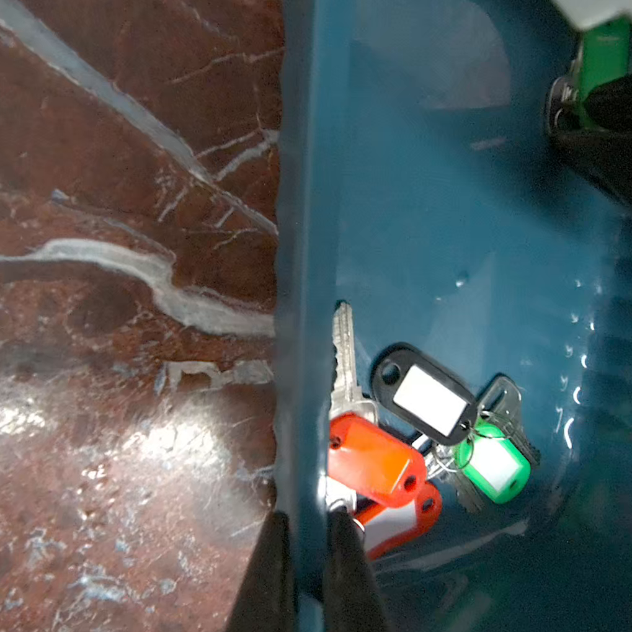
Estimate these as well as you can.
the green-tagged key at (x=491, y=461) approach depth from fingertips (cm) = 5.7
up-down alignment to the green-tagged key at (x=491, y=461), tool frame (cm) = down 4.0
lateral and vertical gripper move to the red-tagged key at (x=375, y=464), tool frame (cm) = right 2.2 and down 2.2
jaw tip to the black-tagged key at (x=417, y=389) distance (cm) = 6.7
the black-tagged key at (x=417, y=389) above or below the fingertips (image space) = above
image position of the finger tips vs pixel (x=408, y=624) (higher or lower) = higher
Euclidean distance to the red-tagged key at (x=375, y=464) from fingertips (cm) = 5.0
